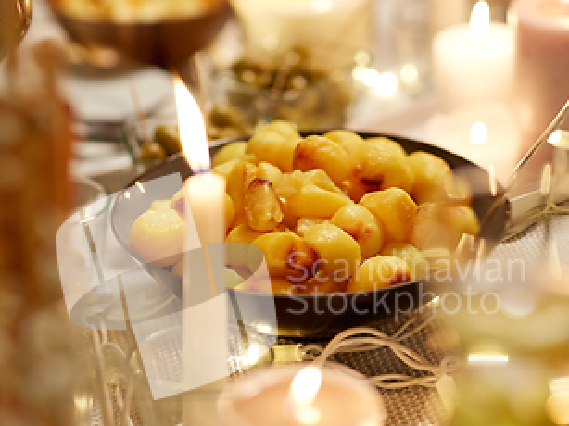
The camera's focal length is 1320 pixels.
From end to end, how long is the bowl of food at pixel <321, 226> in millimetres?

close to 232 mm

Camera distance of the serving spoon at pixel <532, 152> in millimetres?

The camera is 820 mm from the serving spoon at pixel <532, 152>.

